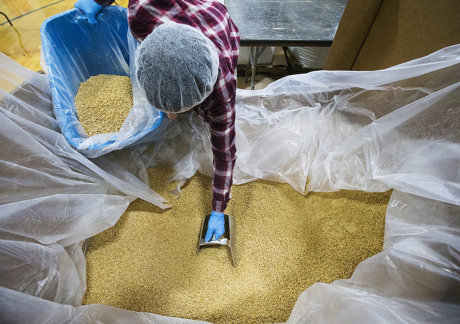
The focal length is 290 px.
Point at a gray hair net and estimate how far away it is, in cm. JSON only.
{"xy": [176, 67], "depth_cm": 74.3}
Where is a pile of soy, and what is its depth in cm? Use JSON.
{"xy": [103, 103], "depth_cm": 132.0}
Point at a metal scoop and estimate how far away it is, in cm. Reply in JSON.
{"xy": [218, 240], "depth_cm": 123.8}
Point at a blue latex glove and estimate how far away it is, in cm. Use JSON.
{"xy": [215, 226], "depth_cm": 123.3}
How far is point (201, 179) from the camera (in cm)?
144.6
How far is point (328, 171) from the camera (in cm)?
131.0
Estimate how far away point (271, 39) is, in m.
1.447
